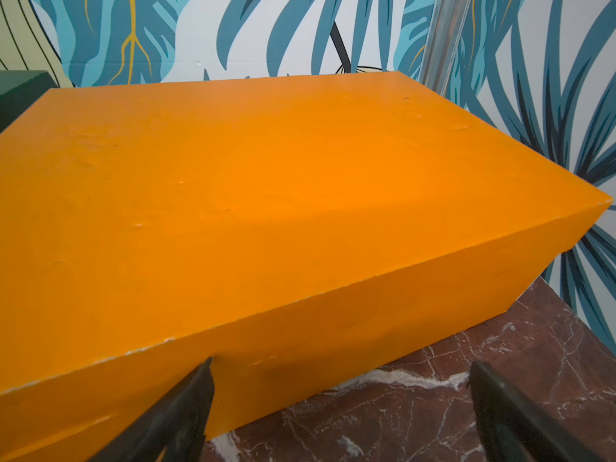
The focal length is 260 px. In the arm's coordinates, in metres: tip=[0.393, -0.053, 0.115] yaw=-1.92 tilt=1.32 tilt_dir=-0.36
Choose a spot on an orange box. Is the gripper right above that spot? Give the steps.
Orange box: at (289, 226)
Spot straight below the gripper: (332, 446)
Gap right in the picture ≈ -0.026 m
Gap up in the picture ≈ 0.052 m
Picture right, in the arm's axes = (cos(yaw), sin(yaw)) = (cos(-1.92), sin(-1.92)) = (-0.342, -0.940)
Picture up, in the arm's axes = (-sin(yaw), cos(yaw)) = (0.940, -0.342)
Move = gap right · picture right + gap up · picture up = -0.026 · (-0.342, -0.940) + 0.052 · (0.940, -0.342) = (0.058, 0.007) m
New position = tip + move = (0.393, -0.053) + (0.058, 0.007) = (0.451, -0.046) m
Distance to move = √(0.058² + 0.007²) = 0.058 m
Lined up (within 0.02 m)? 0.058 ≥ 0.02, so no
